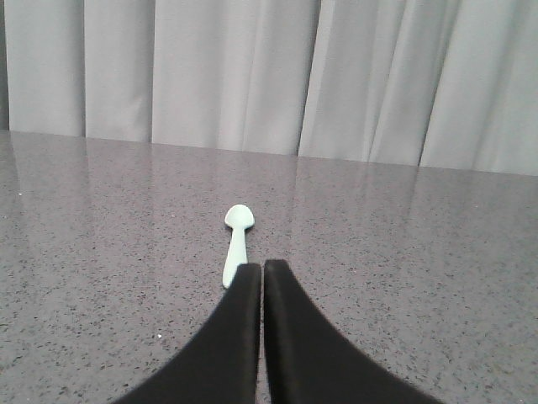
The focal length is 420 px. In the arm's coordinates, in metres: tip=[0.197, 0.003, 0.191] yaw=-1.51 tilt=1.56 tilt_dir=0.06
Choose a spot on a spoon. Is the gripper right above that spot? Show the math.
Spoon: at (236, 242)
Going straight down, the gripper lands: below the picture
Gap right in the picture: about -0.001 m
Gap up in the picture: about 0.256 m
Picture right, in the arm's axes = (cos(yaw), sin(yaw)) = (cos(-1.51), sin(-1.51)) = (0.061, -0.998)
Picture up, in the arm's axes = (-sin(yaw), cos(yaw)) = (0.998, 0.061)
Move = gap right * picture right + gap up * picture up = -0.001 * (0.061, -0.998) + 0.256 * (0.998, 0.061) = (0.255, 0.017) m
Goal = tip + move = (0.197, 0.003) + (0.255, 0.017) = (0.452, 0.020) m
Length of the move = sqrt(0.255^2 + 0.017^2) = 0.256 m
Lined up (within 0.02 m)? 0.256 >= 0.02, so no
